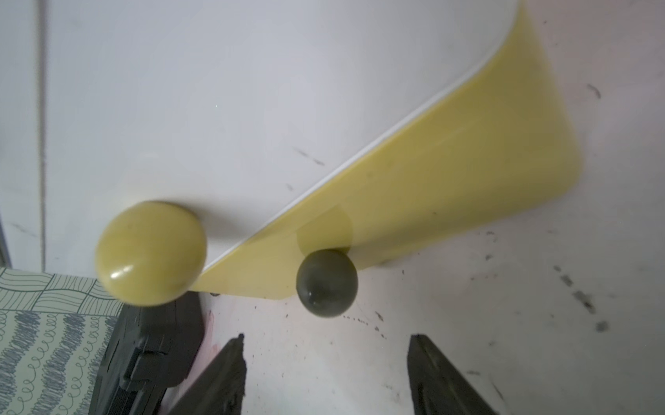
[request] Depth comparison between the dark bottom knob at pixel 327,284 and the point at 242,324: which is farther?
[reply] The point at 242,324
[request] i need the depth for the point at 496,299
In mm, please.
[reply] 104 mm
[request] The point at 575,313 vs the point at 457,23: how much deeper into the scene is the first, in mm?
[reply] 45 mm
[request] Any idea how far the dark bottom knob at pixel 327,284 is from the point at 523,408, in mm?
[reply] 76 mm
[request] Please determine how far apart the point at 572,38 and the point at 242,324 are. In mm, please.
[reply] 279 mm
